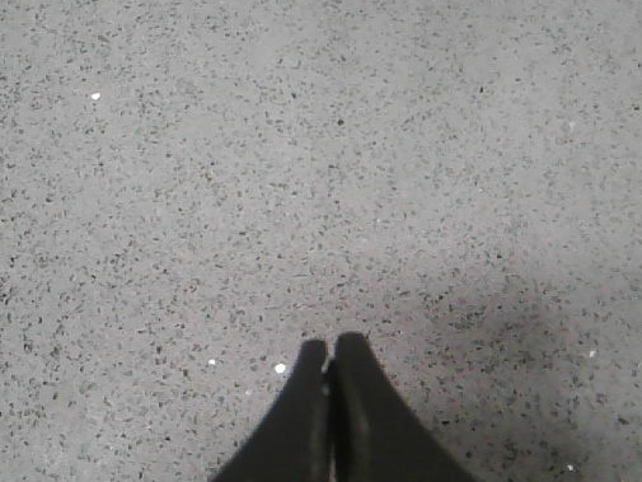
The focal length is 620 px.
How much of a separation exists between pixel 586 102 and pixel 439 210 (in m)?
0.098

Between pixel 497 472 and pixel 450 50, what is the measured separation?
7.91 inches

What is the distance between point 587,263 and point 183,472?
0.194 metres

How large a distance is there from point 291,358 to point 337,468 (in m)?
0.161

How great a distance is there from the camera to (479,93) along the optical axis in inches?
12.23

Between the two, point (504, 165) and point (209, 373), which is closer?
point (209, 373)

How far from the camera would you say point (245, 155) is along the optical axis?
29.5cm

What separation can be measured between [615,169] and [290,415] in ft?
0.863

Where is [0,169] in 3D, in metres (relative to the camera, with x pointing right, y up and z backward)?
(-0.146, 0.033, -0.289)

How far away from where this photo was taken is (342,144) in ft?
0.981

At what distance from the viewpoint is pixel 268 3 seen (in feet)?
1.065

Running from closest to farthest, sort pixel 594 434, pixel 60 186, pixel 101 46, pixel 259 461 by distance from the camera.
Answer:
pixel 259 461, pixel 594 434, pixel 60 186, pixel 101 46

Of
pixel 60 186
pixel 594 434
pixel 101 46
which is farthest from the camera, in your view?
pixel 101 46

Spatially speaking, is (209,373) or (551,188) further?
(551,188)

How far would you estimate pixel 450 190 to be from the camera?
0.960 feet

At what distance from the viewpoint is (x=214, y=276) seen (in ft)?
0.904

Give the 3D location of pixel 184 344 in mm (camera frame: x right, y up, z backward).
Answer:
(-57, -43, -266)

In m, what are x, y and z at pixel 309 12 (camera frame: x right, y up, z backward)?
(-0.006, 0.120, -0.324)

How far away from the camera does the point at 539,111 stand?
1.012 feet

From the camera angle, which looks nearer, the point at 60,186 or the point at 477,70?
the point at 60,186

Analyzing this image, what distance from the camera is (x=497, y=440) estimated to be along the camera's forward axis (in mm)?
257

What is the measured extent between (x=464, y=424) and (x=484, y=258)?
0.237 ft

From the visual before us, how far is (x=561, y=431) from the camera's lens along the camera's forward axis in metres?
0.259
